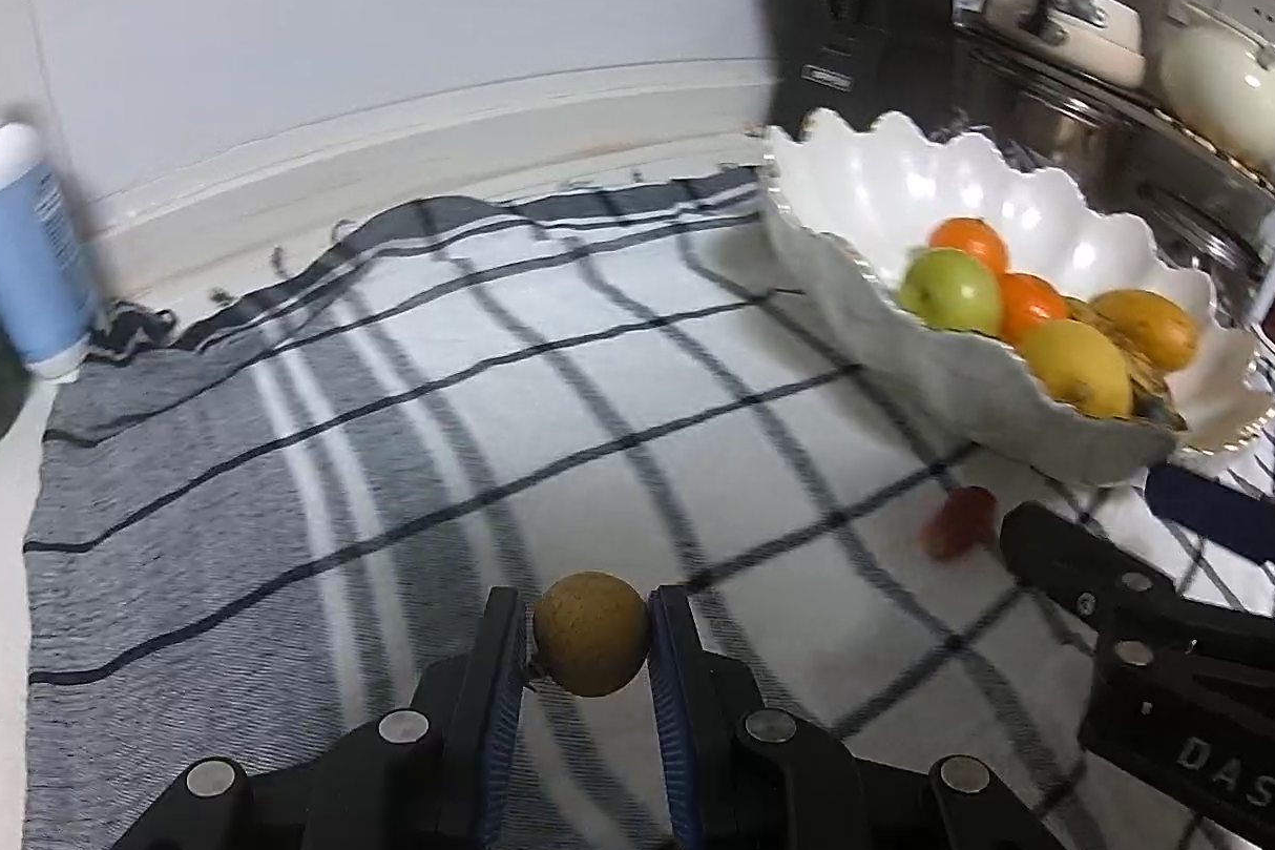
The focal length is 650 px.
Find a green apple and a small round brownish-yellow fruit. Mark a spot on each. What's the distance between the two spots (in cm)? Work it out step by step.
Green apple: pixel (950, 289), depth ≈ 23.3 cm
Small round brownish-yellow fruit: pixel (589, 621), depth ≈ 11.1 cm
Gap across the image ≈ 17.9 cm
Depth gap = 23.3 - 11.1 = 12.2 cm
Straight-line distance = √(gap across the image² + depth gap²) = √(17.9² + 12.2²) = 21.7 cm
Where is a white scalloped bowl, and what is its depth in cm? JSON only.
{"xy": [852, 204], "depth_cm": 32.4}
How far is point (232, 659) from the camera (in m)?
0.166
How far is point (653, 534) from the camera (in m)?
0.204
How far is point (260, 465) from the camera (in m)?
0.221
